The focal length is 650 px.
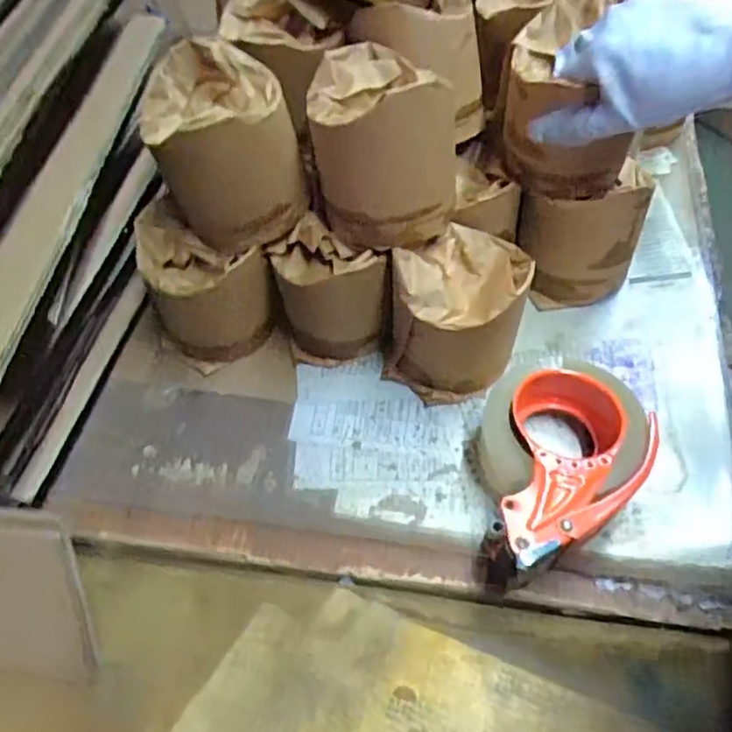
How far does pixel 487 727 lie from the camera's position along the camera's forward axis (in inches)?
16.30

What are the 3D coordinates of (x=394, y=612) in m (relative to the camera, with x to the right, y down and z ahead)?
(0.020, 0.169, 0.449)

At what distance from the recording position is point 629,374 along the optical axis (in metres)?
0.55

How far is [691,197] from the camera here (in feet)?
2.24

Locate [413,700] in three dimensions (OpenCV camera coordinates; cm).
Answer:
(3.1, 21.7, 42.3)

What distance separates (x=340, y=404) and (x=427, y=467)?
9.3 centimetres

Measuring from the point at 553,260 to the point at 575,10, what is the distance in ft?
0.63

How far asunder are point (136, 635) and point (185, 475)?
0.401ft

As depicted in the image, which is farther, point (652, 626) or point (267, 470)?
point (267, 470)

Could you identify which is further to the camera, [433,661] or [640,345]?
[640,345]

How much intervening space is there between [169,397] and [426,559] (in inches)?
10.36

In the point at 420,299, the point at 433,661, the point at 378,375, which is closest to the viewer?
the point at 433,661

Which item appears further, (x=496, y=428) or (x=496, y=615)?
(x=496, y=428)

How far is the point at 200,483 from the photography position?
0.52m

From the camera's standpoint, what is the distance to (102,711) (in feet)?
1.43

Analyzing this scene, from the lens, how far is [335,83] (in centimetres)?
47.1

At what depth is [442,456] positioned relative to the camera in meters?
0.52

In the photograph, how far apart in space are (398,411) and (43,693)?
0.33m

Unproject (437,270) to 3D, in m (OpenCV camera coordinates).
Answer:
(0.054, -0.072, 0.491)

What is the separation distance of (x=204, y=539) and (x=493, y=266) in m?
0.30

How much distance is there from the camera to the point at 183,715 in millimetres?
432

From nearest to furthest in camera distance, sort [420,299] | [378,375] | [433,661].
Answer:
[433,661], [420,299], [378,375]

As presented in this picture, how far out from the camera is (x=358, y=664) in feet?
1.44
